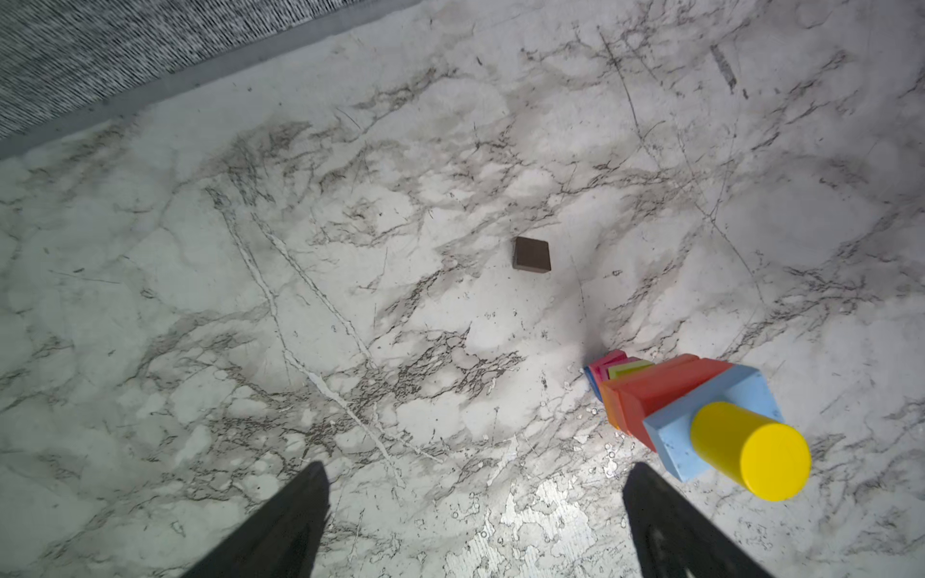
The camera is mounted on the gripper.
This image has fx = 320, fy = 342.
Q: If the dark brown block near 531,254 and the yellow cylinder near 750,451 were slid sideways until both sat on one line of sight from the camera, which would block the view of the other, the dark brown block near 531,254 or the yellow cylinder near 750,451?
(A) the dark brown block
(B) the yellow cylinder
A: B
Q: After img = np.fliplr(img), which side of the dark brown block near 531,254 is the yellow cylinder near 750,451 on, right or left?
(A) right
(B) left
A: B
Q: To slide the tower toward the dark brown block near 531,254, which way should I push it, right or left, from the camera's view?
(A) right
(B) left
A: B
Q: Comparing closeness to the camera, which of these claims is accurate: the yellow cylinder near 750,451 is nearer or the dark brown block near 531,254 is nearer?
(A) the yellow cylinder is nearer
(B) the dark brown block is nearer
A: A
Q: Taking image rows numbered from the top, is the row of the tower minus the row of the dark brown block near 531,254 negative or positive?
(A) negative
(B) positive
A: B
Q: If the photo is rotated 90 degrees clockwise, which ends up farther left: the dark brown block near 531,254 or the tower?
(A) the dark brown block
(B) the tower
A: B
